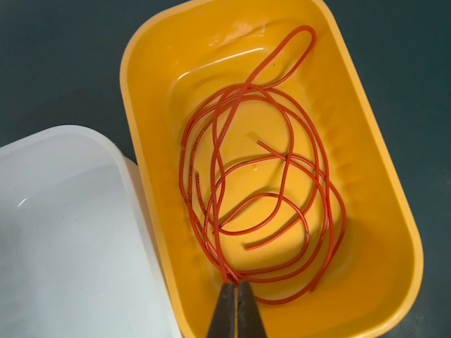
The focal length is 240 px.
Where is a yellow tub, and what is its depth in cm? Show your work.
Location: (384, 235)
Edges: (151, 214), (382, 137)
Apparent span = sqrt((382 - 151)^2 + (214 - 137)^2) = 243 px
Actual span ≈ 16.3 cm
Distance from the camera = focal length * actual span / apparent span = 240 * 16.3 / 243 = 16.1 cm
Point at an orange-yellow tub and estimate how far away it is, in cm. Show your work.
Location: (373, 166)
Edges: (151, 216), (381, 135)
Apparent span = sqrt((381 - 151)^2 + (216 - 135)^2) = 244 px
Actual span ≈ 16.3 cm
Distance from the camera = focal length * actual span / apparent span = 240 * 16.3 / 244 = 16.0 cm
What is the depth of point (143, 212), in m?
0.16
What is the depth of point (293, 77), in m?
0.23
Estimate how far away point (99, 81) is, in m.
0.25
